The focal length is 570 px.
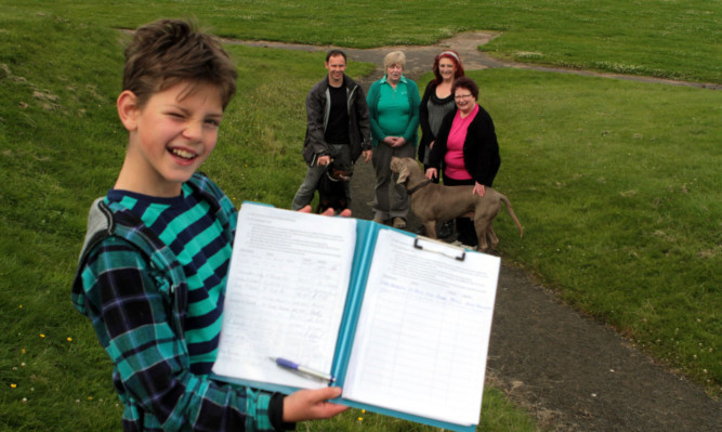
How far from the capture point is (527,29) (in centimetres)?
3462

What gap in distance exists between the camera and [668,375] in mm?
5738

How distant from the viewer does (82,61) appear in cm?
1253

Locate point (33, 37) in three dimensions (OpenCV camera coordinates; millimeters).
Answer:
(-7061, -3845, 12328)

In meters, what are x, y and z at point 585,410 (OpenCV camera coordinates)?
(2.03, 1.77, 5.20)

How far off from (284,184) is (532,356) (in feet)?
17.5

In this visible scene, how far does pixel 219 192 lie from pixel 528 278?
6253 millimetres

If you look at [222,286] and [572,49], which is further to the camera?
[572,49]

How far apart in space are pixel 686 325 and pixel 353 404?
5875mm

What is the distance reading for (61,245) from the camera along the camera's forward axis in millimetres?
6070

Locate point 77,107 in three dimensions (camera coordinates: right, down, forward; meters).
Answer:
(-5.05, -1.93, 10.19)

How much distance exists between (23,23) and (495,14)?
107 feet

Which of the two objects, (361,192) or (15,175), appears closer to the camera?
(15,175)

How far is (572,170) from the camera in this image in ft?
37.9

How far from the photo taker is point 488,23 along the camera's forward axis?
3638 cm

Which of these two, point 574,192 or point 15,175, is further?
point 574,192

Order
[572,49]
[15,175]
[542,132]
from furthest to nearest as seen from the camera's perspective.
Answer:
[572,49] → [542,132] → [15,175]

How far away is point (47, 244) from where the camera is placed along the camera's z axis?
5.94 metres

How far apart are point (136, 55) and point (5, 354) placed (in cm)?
336

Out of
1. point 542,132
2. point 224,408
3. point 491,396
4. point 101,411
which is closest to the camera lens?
point 224,408

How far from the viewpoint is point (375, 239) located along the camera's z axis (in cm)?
190

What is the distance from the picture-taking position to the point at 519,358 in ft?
19.5

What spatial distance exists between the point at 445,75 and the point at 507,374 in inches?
174
